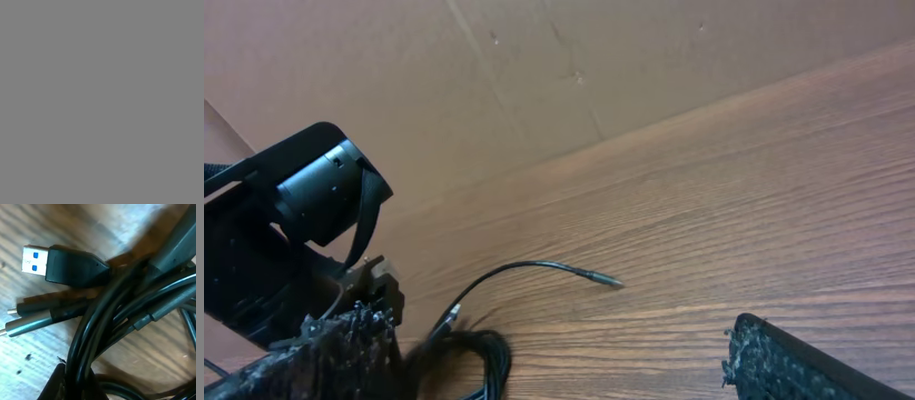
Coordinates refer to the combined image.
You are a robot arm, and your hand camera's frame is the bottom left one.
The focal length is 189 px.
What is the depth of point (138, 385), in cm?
12.1
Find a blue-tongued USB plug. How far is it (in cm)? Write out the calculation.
Location: (57, 264)
Edges: (22, 256), (110, 276)
Apparent span = sqrt((110 - 22)^2 + (276 - 256)^2) = 90 px
Real span ≈ 4.4 cm
Depth = focal length * real span / apparent span = 189 * 4.4 / 90 = 9.2 cm
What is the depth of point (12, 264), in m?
0.095
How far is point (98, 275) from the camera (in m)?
0.090
